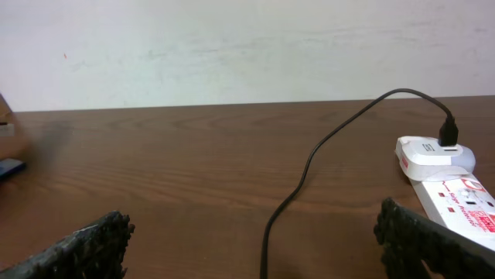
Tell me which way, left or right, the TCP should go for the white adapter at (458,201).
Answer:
Right.
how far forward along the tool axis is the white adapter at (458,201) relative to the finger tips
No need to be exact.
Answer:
144 millimeters.
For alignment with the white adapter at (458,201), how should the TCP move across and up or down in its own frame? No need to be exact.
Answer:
227 millimeters to the right, then 101 millimeters down.
